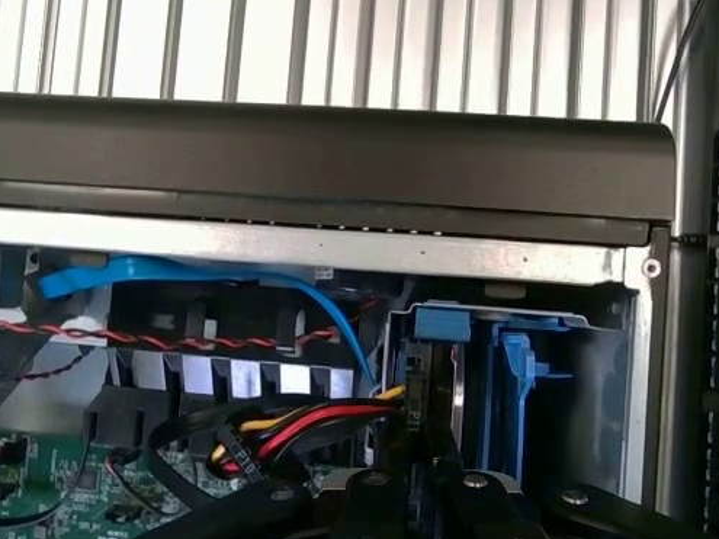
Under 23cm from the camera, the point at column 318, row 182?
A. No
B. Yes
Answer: B
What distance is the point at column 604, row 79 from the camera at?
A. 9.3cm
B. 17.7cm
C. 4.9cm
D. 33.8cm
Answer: D
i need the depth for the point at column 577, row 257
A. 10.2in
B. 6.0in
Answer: B
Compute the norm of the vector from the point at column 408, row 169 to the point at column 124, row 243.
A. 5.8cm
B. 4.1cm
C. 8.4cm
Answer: C
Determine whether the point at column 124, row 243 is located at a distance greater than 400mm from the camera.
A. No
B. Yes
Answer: A
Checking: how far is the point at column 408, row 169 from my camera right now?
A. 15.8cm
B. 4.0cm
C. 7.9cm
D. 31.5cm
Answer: A
